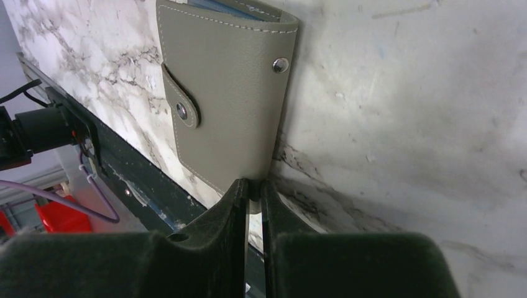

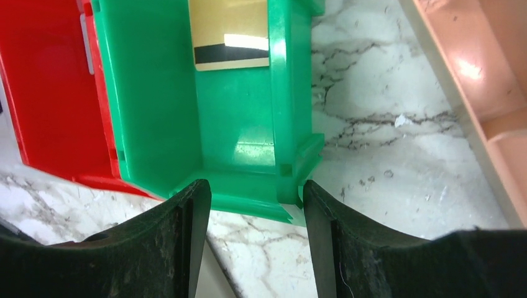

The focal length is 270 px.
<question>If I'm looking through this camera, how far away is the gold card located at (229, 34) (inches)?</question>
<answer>7.7 inches</answer>
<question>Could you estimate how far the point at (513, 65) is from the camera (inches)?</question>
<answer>5.4 inches</answer>
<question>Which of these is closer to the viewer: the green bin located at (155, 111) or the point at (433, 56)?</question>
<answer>The point at (433, 56)</answer>
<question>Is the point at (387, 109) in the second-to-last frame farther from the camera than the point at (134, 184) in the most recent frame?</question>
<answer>No</answer>
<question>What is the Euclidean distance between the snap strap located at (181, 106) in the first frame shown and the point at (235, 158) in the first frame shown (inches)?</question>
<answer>1.8 inches</answer>
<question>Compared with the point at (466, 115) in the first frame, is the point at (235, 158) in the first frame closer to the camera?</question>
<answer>No</answer>
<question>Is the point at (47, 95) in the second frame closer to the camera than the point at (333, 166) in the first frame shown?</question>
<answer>No</answer>
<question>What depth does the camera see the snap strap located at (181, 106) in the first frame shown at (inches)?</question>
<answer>6.2 inches</answer>
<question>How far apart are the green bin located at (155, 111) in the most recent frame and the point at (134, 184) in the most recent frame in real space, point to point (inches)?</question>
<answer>2.0 inches</answer>
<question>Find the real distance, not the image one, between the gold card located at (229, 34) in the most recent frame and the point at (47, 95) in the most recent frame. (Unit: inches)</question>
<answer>6.6 inches</answer>
